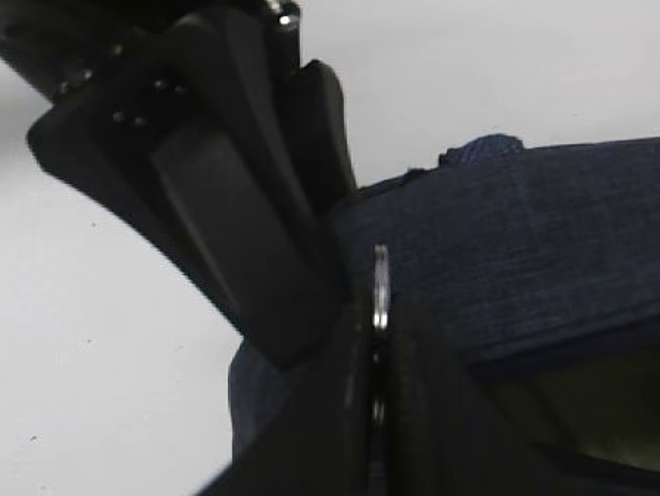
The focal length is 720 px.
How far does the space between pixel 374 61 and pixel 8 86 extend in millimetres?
253

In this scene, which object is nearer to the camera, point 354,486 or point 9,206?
point 354,486

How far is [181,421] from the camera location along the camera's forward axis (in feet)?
1.169

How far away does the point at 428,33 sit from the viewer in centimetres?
55.2

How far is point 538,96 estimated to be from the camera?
1.648ft

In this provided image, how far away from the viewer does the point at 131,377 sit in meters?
0.371

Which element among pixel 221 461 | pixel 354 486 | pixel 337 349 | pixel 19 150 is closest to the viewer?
pixel 354 486

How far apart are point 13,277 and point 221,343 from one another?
12.3 cm

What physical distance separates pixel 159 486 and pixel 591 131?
343 mm

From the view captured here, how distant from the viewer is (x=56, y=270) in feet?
1.349

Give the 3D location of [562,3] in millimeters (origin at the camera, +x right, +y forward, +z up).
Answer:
(192, 573, 202)

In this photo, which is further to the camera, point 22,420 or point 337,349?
point 22,420

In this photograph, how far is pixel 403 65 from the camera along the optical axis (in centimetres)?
52.7

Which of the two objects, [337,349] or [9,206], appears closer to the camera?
[337,349]

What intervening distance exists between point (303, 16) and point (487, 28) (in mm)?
147

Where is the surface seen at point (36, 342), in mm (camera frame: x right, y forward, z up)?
(-148, 385, -47)

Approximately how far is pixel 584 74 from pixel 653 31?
0.087 metres

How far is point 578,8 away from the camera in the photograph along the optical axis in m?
0.570

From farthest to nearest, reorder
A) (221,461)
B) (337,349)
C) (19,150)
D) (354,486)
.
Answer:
(19,150), (221,461), (337,349), (354,486)

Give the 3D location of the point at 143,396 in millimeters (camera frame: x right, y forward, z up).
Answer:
(-89, 365, -71)

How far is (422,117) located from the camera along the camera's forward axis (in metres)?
0.490

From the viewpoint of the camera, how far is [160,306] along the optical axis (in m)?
0.395

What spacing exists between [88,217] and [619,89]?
1.214 ft
